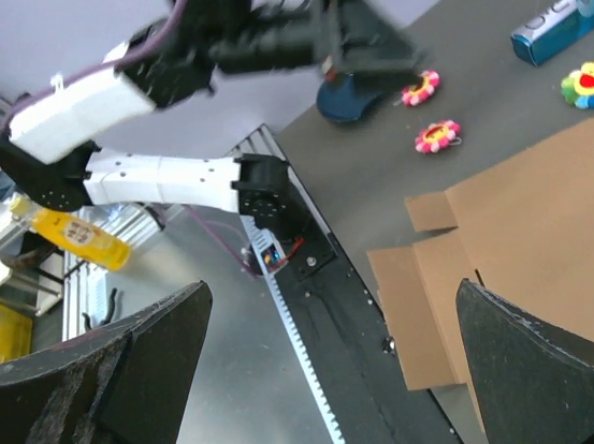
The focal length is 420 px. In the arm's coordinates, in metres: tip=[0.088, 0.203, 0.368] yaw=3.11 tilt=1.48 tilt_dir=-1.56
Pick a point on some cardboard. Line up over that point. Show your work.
Cardboard: pixel (571, 230)
Spot straight below the gripper: (501, 433)
Gap right in the picture: about 0.121 m
Gap up in the picture: about 0.202 m
Picture right, in the arm's axes = (cos(yaw), sin(yaw)) = (cos(3.11), sin(3.11)) = (-1.000, 0.032)
Picture up, in the arm's axes = (-sin(yaw), cos(yaw)) = (-0.032, -1.000)
Move = gap right * picture right + gap up * picture up = 0.121 * (-1.000, 0.032) + 0.202 * (-0.032, -1.000) = (-0.127, -0.198) m
New position = tip + move = (0.088, 0.203) + (-0.127, -0.198) = (-0.039, 0.005) m
Length of the move = sqrt((-0.127)^2 + (-0.198)^2) = 0.235 m
Lined up before moving (within 0.02 m)? 0.235 >= 0.02, so no
